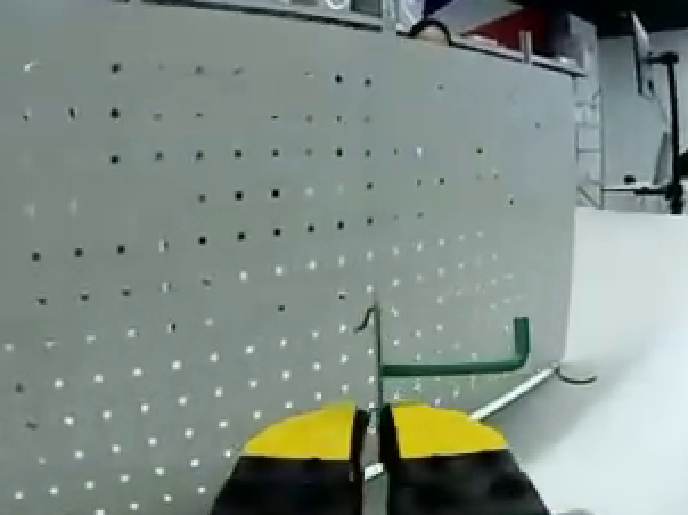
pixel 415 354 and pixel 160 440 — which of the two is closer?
pixel 160 440

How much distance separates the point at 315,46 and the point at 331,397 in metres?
0.259

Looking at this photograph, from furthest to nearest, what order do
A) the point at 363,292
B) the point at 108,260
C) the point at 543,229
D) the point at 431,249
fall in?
the point at 543,229, the point at 431,249, the point at 363,292, the point at 108,260

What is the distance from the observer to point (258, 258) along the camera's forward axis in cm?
31.1

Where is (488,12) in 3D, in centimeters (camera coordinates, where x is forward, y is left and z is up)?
(402.6, -138.8, 230.7)

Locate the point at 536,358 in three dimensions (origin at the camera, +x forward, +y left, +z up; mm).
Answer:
(543, -229, -129)

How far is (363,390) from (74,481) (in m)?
0.233

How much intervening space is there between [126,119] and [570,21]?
5.476 m

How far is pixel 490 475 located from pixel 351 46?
311mm

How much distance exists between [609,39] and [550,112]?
5.557m

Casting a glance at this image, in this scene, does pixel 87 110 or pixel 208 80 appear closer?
pixel 87 110

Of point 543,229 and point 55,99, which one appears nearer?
point 55,99

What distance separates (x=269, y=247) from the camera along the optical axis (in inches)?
12.39

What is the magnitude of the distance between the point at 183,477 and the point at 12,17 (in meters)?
0.309

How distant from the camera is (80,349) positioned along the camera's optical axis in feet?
0.828

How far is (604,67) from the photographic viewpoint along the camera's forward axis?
4724mm

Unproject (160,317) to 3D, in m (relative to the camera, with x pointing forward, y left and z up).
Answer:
(0.279, 0.111, -0.039)

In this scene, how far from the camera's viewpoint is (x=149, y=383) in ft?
0.920

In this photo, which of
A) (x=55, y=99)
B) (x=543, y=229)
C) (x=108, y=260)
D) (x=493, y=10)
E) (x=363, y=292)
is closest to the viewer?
(x=55, y=99)

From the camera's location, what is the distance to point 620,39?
14.829ft

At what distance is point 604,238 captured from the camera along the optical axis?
138.0 cm

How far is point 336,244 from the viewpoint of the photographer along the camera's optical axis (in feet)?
1.131

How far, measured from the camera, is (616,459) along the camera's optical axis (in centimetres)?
37.5
